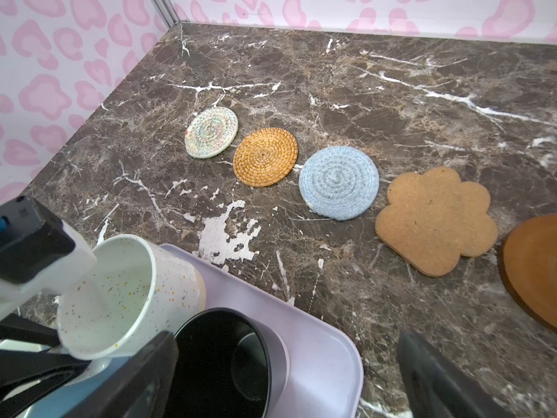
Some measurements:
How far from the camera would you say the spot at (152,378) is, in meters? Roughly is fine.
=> 0.08 m.
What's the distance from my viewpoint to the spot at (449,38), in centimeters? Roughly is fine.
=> 38 cm.
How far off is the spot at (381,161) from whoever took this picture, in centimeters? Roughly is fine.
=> 32 cm.
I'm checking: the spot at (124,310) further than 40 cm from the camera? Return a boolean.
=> False
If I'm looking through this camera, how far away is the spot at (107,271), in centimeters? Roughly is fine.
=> 23 cm.
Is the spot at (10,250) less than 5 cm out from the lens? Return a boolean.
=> False
